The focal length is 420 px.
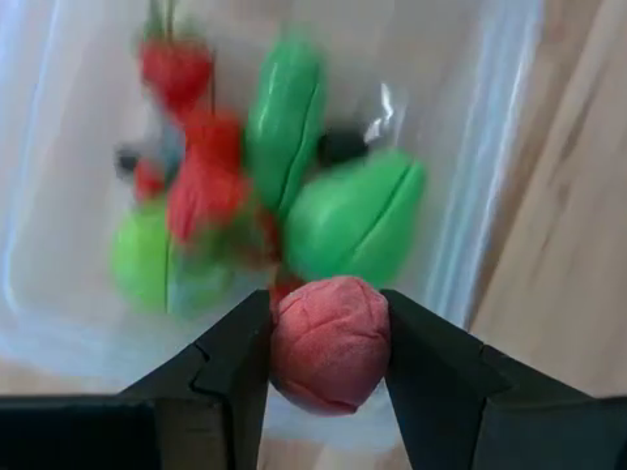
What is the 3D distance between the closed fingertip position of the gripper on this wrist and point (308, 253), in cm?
4.9

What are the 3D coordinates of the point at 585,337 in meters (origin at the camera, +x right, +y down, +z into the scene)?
(0.126, 0.048, 0.201)

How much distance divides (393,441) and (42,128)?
0.232 m

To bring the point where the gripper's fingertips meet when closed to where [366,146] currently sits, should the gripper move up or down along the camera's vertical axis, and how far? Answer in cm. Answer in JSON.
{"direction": "up", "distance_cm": 5.8}

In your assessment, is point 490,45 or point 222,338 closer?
point 222,338

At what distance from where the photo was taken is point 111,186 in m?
0.204

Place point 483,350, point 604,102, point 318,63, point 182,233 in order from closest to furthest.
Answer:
point 483,350, point 182,233, point 318,63, point 604,102

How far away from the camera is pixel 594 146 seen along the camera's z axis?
19.9 cm

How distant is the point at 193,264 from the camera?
0.522ft

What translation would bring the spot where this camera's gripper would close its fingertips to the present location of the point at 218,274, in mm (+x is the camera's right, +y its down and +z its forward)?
(-42, -4, 55)

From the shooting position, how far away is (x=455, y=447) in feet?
0.222

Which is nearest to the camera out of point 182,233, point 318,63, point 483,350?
point 483,350

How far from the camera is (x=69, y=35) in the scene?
204 mm

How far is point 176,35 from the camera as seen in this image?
0.659 feet

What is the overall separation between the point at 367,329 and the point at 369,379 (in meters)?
0.011

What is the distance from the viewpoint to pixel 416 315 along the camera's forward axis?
3.54 inches

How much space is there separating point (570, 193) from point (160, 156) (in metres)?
0.190

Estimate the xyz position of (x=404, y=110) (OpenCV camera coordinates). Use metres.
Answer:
(0.042, -0.058, 0.201)

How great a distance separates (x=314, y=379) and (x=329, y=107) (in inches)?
5.64

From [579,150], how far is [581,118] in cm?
1.5

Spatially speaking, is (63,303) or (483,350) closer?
(483,350)

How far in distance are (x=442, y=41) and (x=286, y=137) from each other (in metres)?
0.091

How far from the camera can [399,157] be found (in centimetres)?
17.2

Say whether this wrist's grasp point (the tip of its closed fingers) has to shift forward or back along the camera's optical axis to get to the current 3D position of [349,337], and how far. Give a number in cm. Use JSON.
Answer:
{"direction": "back", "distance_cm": 2.0}

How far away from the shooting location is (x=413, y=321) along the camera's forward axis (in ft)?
0.283

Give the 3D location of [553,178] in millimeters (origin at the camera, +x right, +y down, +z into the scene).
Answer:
(111, -26, 200)

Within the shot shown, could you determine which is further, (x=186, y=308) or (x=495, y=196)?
(x=495, y=196)
